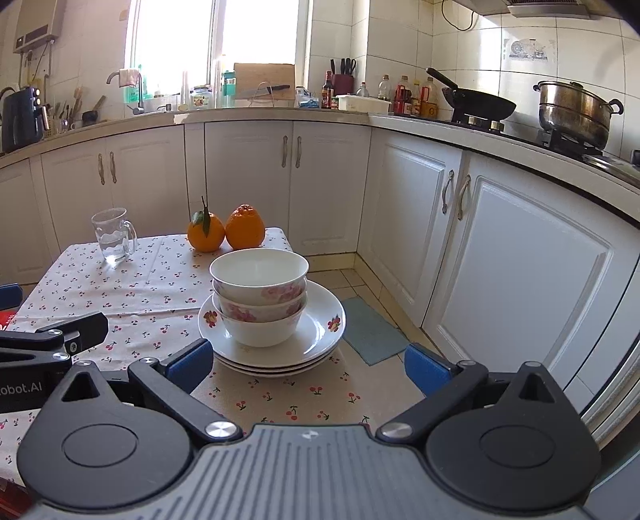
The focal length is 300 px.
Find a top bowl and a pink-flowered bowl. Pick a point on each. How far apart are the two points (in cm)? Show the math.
Top bowl: pixel (250, 277), depth ~ 35.2 cm
Pink-flowered bowl: pixel (243, 313), depth ~ 29.7 cm
Difference across the image ~ 3.7 cm
Depth difference = 35.2 - 29.7 = 5.5 cm
Straight-line distance = sqrt(difference across the image**2 + depth difference**2) = sqrt(3.7**2 + 5.5**2) = 6.6 cm
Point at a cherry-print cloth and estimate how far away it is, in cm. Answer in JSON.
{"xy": [152, 297], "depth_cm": 44.1}
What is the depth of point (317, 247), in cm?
152.6
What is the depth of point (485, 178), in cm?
69.4
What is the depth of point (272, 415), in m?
0.285
